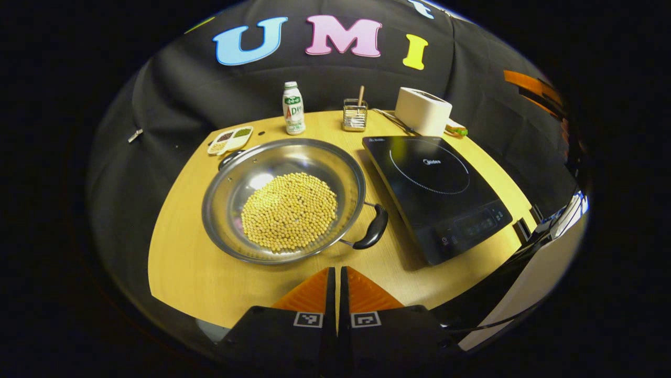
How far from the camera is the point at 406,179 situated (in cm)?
29.5

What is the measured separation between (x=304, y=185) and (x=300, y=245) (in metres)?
0.14

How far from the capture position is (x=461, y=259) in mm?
219

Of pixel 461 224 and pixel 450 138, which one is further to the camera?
pixel 450 138

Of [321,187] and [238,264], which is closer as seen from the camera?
[238,264]

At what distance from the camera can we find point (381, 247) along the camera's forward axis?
9.99 inches

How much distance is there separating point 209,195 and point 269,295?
0.693 feet

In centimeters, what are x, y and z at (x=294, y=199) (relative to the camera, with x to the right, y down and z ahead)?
(-7.5, 1.5, 30.7)

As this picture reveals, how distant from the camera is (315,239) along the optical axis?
0.26m

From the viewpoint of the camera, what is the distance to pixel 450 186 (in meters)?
0.28

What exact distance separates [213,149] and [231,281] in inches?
19.32

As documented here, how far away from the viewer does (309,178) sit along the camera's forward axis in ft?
1.12

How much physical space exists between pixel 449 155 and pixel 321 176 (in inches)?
13.10

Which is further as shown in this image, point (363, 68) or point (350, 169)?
point (363, 68)

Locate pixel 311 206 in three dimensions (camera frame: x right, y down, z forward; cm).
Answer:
(-4.2, 2.9, 29.8)

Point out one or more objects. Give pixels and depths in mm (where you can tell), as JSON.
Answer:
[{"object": "pale wooden counter", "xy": [184, 262]}, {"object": "white plastic bottle", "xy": [293, 108], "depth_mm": 440}, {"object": "flat black glass induction cooktop", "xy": [435, 194]}]

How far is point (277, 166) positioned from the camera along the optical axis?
340 millimetres

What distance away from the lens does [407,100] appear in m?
0.50
